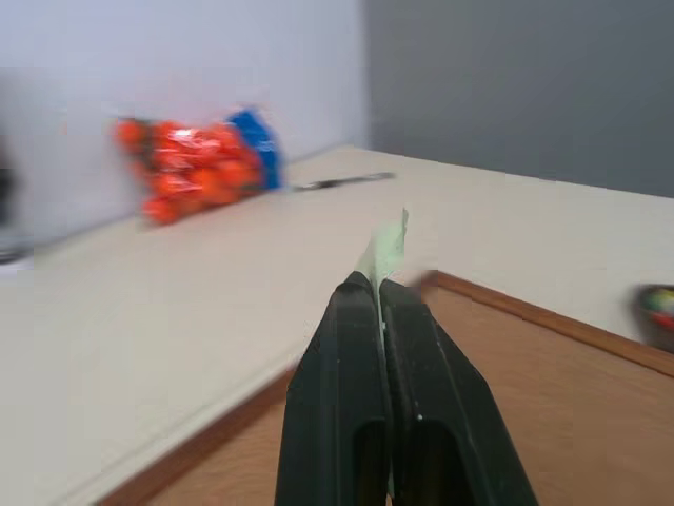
How far off is the spot at (313,186) from whoever took this picture?
Around 618 millimetres.
How far is the spot at (627,342) located from the spot at (378,363)?
approx 258 millimetres
Find the distance between the spot at (225,139) and the spot at (313,186).
Roughly 140 millimetres in a straight line.
Depth-wise, the spot at (225,139) or the spot at (627,342): which comes first?
The spot at (627,342) is in front.
In this picture, how far from the camera is the spot at (618,300)?
The spot at (618,300) sits about 303 millimetres away.
